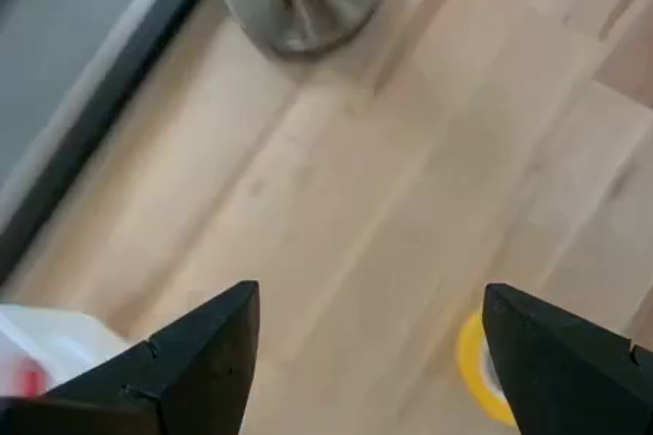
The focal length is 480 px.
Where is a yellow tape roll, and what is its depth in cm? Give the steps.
Pixel: (471, 340)
Opposite edges: (464, 324), (494, 417)
Size in pixels = sqrt((494 - 464)**2 + (417 - 324)**2) = 98 px
Physical size ~ 4.8 cm
Depth = focal length * physical size / size in pixels = 480 * 4.8 / 98 = 23.5 cm
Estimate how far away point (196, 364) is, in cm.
7.0
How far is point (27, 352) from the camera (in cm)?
22.8
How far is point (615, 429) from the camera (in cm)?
6.5
